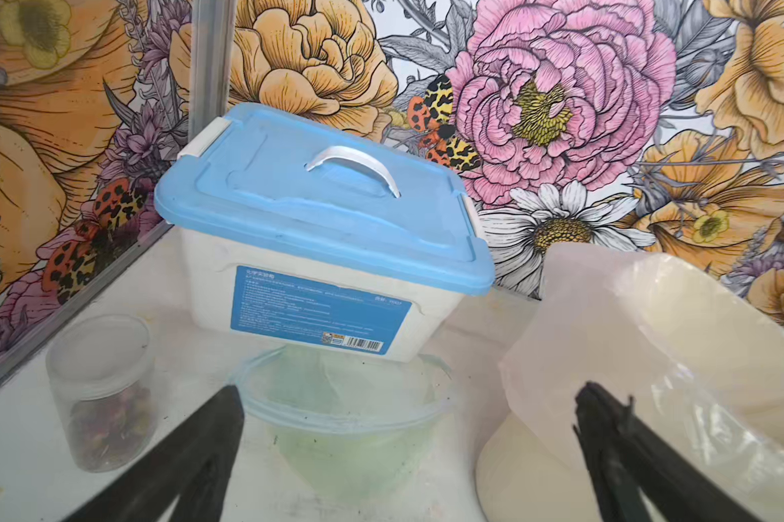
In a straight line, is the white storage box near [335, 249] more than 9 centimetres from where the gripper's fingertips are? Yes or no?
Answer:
yes
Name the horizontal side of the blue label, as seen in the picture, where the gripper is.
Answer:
right
